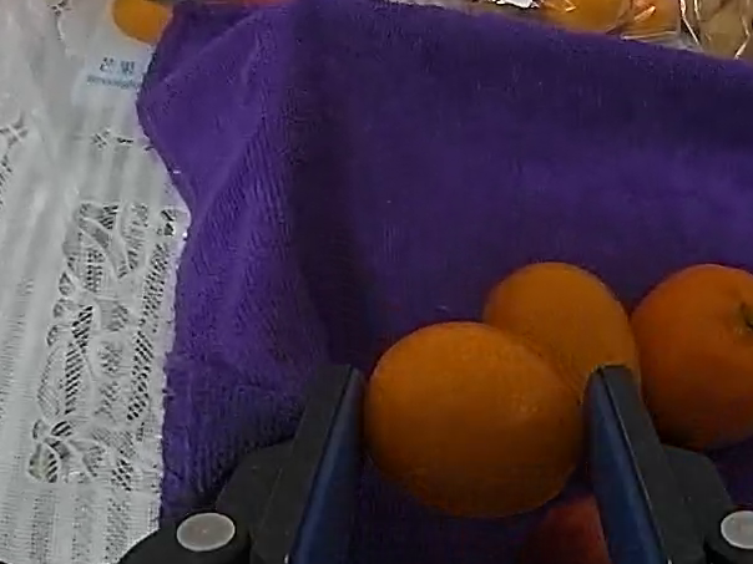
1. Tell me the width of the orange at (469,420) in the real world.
35 mm wide.
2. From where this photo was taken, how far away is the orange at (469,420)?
Maybe 111 mm.
